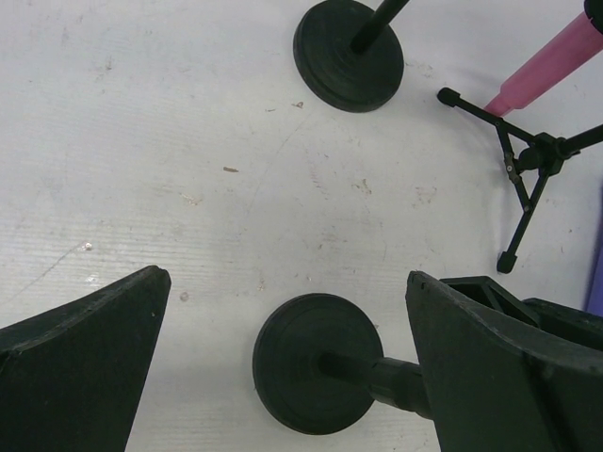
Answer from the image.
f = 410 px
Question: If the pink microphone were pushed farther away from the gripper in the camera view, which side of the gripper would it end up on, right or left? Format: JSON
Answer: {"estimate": "right"}

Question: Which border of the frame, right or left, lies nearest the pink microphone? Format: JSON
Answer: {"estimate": "right"}

